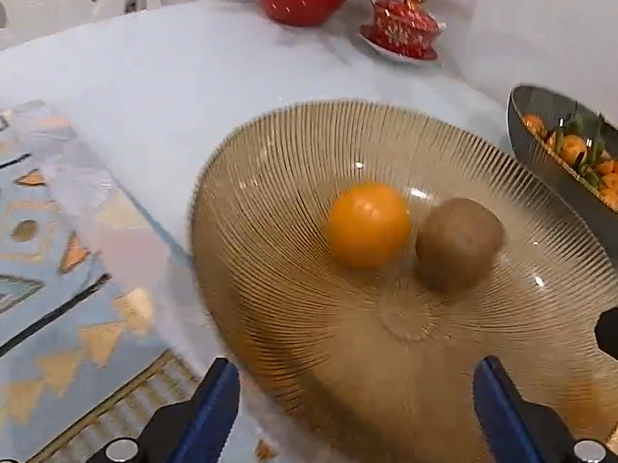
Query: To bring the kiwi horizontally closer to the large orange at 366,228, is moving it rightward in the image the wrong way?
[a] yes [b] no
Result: a
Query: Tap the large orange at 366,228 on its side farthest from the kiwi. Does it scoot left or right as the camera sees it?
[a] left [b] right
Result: b
